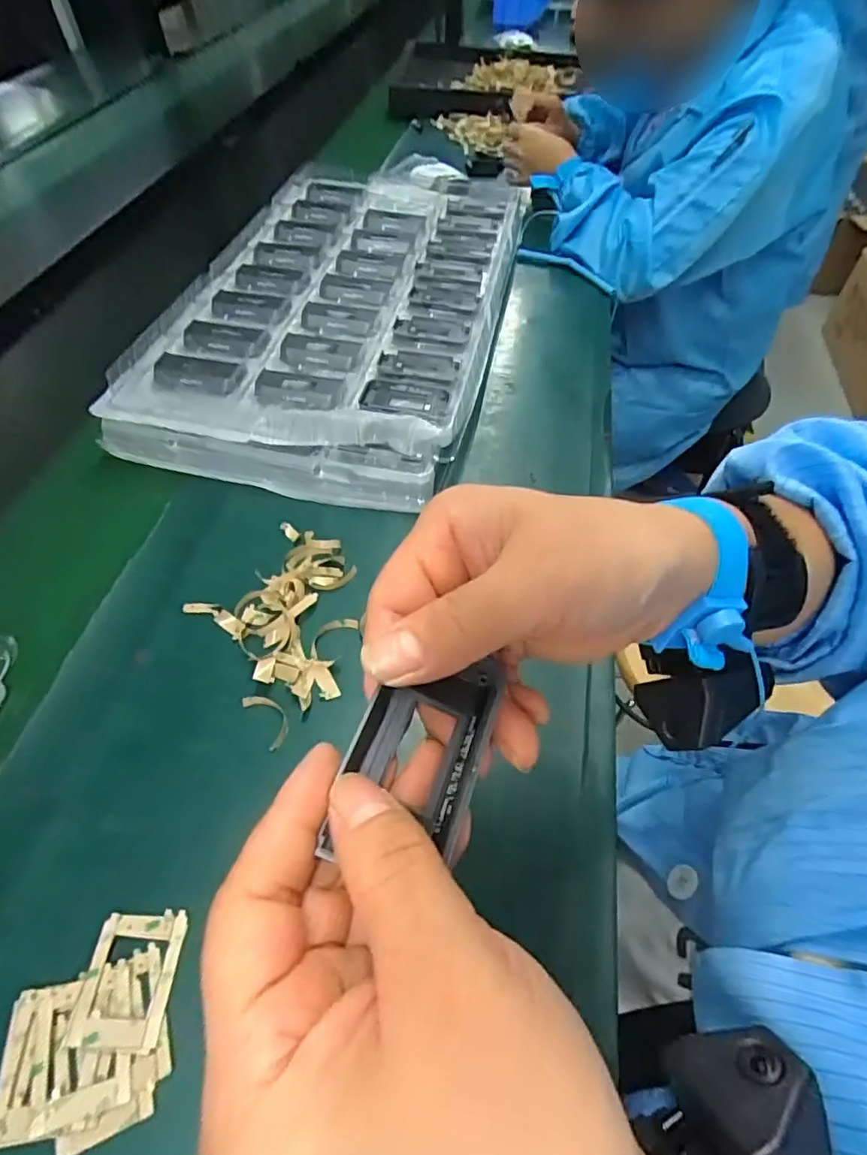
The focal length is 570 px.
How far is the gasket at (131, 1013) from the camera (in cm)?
27.6
